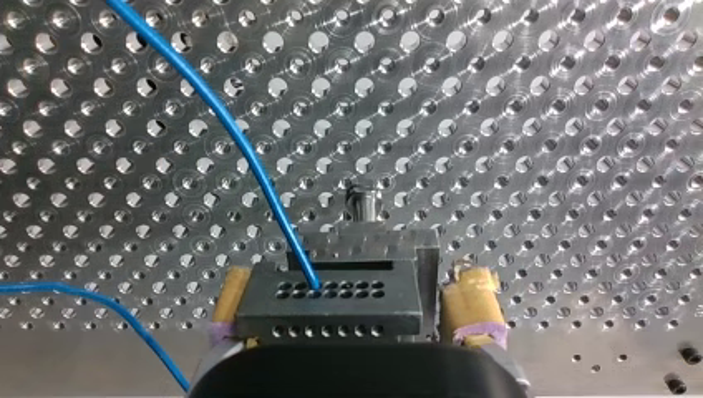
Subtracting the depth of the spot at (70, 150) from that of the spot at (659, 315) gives 0.06 m.
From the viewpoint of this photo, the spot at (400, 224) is 0.27 m away.
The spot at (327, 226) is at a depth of 0.27 m.
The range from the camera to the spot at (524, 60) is 0.22 m.
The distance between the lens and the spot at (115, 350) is 0.32 m.
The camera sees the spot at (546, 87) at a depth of 0.23 m.
